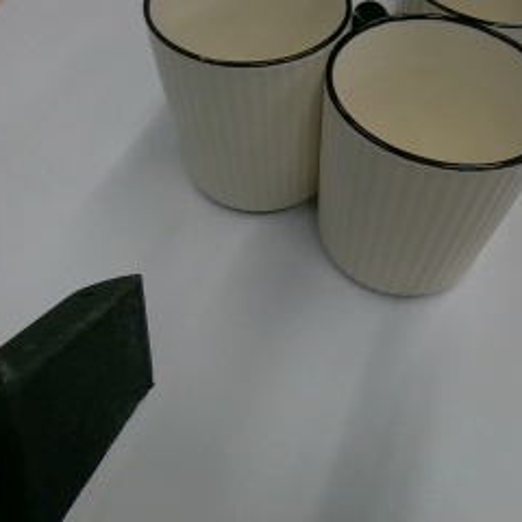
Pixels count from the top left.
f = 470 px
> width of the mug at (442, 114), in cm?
7.9 cm
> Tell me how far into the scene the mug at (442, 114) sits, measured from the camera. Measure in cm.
23.2 cm
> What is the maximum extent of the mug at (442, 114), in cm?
12.0 cm
